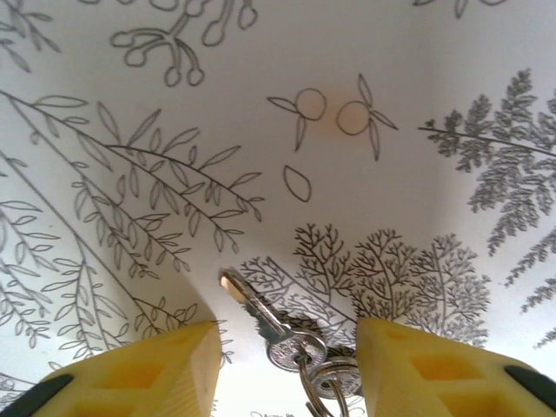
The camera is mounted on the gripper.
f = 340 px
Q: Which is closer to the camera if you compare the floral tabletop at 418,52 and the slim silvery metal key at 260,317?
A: the floral tabletop
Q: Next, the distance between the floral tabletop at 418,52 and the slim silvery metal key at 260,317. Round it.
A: 7 cm
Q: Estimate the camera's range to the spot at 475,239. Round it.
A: 8 cm
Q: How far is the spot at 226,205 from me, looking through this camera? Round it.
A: 7 cm
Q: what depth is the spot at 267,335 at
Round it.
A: 9 cm
